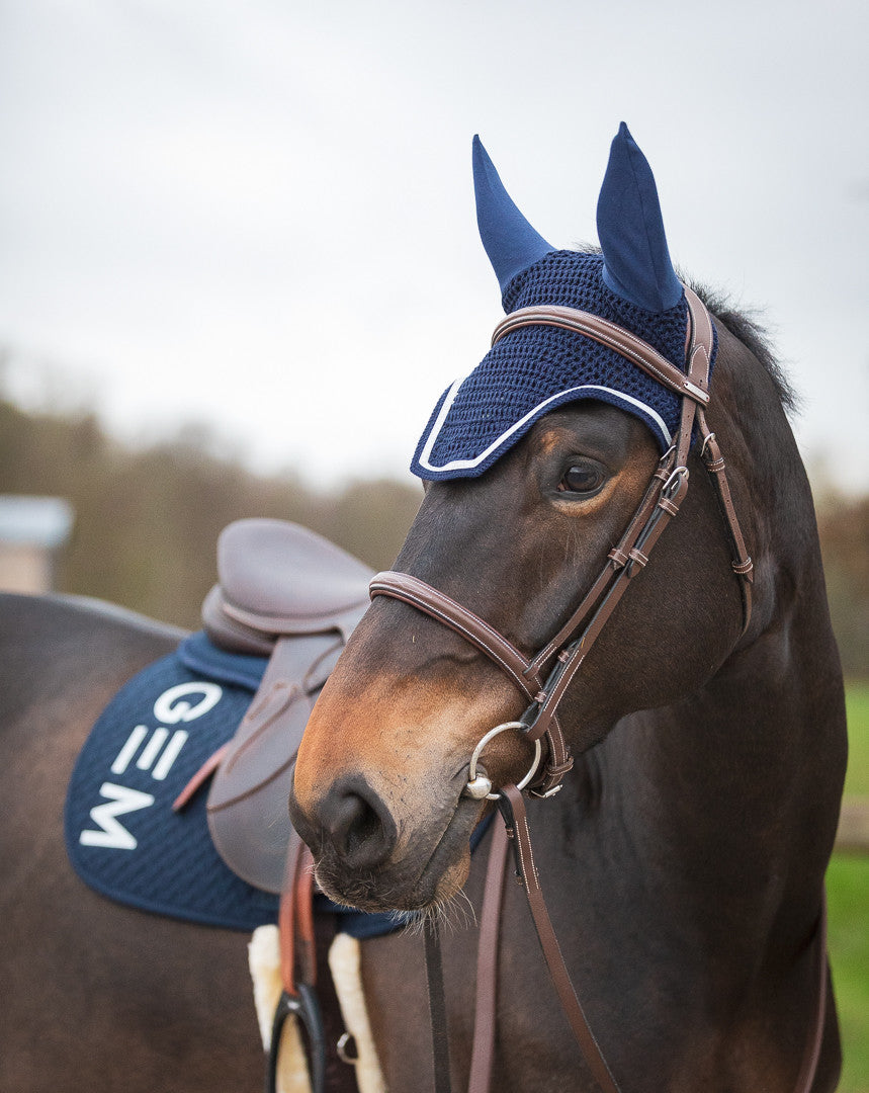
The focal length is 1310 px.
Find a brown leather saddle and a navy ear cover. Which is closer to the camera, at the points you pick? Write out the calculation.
Brown leather saddle: at (300, 651), depth ~ 183.7 cm
Navy ear cover: at (635, 231), depth ~ 126.3 cm
Comparison: 126.3 < 183.7
Answer: navy ear cover
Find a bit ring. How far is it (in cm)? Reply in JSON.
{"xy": [485, 781], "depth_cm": 120.6}
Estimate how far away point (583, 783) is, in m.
1.541
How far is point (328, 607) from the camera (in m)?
1.899
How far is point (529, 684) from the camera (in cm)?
123.2
